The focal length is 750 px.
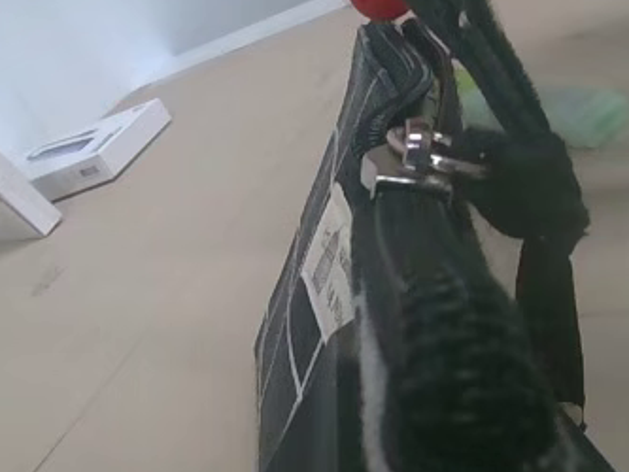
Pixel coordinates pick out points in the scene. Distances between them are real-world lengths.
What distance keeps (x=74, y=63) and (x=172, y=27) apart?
164 mm

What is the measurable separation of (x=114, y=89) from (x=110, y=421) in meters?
0.641

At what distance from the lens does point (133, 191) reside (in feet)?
1.769

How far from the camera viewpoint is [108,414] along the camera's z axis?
0.947 feet

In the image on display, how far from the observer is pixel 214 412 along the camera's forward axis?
0.835ft

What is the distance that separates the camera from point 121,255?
43.7 cm

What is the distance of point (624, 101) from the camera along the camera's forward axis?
28.8 centimetres

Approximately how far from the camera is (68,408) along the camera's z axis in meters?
0.308

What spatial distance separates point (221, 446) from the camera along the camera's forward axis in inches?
9.27

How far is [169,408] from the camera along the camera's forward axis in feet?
0.891

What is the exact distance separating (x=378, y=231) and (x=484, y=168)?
1.8 cm

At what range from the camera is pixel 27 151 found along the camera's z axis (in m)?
0.758

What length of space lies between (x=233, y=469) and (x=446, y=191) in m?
0.167

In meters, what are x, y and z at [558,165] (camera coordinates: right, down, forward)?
(0.029, -0.008, 0.088)

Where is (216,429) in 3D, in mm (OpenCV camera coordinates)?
(-33, 65, 245)

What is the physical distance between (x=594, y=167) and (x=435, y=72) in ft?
0.597

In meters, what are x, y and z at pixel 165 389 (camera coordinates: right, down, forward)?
(-0.057, 0.059, 0.283)
